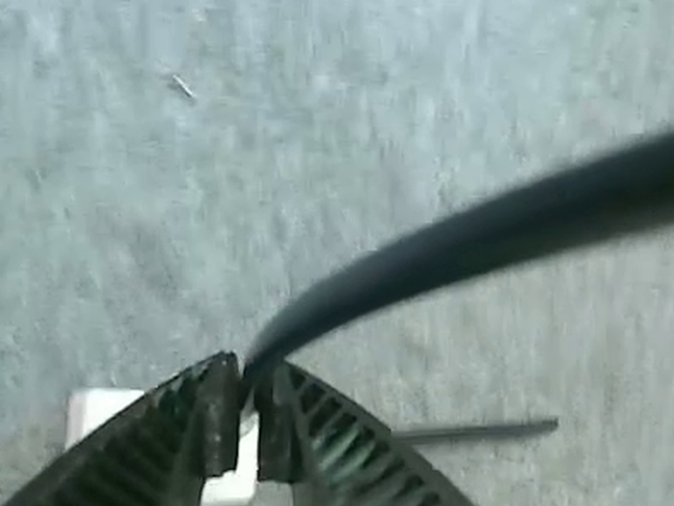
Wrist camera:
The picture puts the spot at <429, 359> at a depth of 27 cm.
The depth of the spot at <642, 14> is 38 cm.
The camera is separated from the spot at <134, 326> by 22 cm.
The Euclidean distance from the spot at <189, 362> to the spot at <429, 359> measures 9 cm.
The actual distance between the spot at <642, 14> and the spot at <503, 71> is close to 10 cm.
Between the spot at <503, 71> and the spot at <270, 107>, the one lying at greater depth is the spot at <503, 71>.
